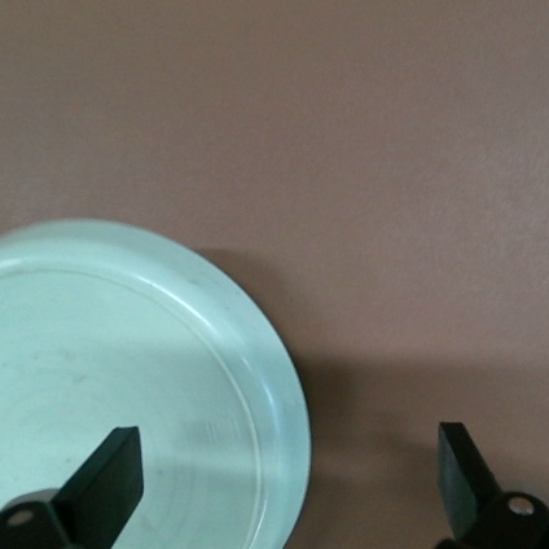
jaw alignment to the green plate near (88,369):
0.081 meters to the left / 0.011 meters up.
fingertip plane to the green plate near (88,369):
0.031 meters.
